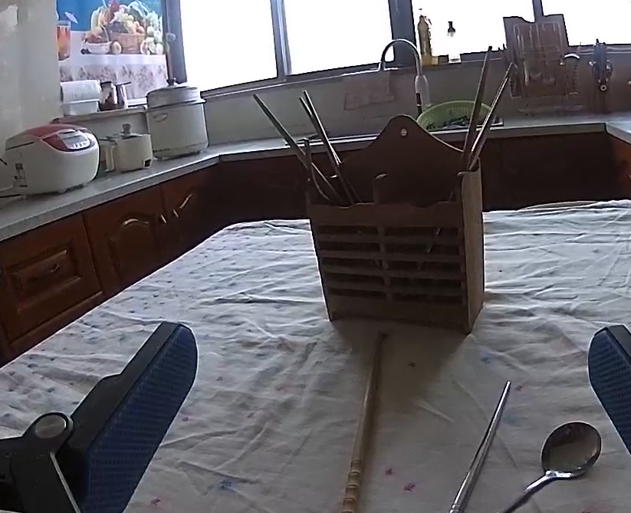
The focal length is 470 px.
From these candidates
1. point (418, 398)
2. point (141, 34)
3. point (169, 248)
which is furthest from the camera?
point (141, 34)

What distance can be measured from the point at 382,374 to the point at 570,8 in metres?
2.143

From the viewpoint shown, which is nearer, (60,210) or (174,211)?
(60,210)

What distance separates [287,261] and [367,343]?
0.849ft

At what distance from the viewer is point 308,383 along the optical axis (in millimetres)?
358

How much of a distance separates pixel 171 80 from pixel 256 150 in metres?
1.152

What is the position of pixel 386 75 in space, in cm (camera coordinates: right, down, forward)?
(30.5, -79.8, 196.6)

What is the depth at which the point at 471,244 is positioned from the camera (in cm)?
38.1

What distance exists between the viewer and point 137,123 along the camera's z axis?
205.9cm

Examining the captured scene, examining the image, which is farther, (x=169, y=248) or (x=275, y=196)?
(x=275, y=196)

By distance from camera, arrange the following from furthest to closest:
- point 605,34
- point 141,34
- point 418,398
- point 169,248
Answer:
point 141,34 → point 605,34 → point 169,248 → point 418,398

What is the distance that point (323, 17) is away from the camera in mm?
2190

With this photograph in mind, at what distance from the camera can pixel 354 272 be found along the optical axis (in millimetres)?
427

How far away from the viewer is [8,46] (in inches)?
54.01

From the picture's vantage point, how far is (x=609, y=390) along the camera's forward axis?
8.9 centimetres

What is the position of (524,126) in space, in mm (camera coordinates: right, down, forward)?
(655, -401, 1343)

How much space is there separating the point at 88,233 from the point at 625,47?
222.5cm

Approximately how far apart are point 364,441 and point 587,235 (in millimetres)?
426

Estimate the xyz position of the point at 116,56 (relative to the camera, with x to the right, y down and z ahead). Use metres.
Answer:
(-1.043, -0.958, 2.091)

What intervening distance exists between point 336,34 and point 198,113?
835 millimetres

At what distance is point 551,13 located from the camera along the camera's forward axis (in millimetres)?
1598

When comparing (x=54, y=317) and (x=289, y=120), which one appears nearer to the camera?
(x=54, y=317)

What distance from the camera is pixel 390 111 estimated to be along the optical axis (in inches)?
78.84
